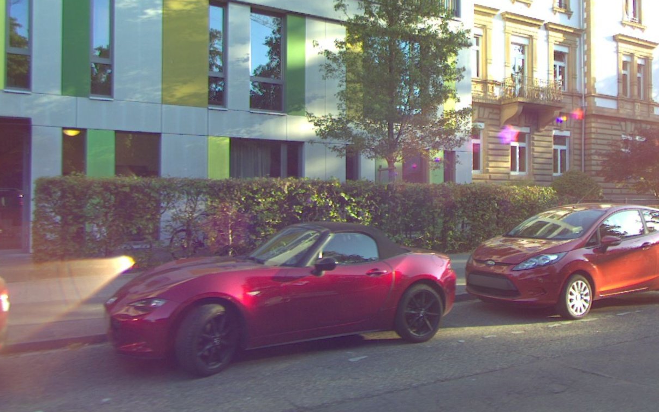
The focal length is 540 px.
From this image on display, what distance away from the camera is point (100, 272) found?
8.96 metres

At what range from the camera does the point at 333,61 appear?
14.9m

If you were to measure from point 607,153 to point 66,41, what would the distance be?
19.3 m

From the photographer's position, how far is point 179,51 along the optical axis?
14612mm

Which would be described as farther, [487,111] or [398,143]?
[487,111]

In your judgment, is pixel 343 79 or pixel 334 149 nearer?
pixel 343 79

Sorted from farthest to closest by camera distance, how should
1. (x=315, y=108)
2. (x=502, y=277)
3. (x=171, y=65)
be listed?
1. (x=315, y=108)
2. (x=171, y=65)
3. (x=502, y=277)

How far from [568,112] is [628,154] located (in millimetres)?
4802

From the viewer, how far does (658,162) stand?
64.4ft

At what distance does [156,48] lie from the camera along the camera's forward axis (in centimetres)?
1432

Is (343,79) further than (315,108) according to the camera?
No

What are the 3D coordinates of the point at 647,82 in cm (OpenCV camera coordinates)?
(1633, -606, 2676)

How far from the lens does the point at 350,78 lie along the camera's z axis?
610 inches

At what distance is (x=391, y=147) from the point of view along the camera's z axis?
15182mm

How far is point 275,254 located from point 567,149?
23.0 meters

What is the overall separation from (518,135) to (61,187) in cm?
1930

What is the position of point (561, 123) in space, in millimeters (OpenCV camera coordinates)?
(10822, -3697, 24558)

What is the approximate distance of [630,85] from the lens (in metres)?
26.0

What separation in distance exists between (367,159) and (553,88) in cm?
1059

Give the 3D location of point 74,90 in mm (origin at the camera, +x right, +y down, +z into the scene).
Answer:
(-6288, -2745, 13429)

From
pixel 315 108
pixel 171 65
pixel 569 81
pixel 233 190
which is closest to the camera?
pixel 233 190

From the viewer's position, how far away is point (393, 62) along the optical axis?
13.4m

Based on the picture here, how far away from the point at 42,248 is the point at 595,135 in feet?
77.4
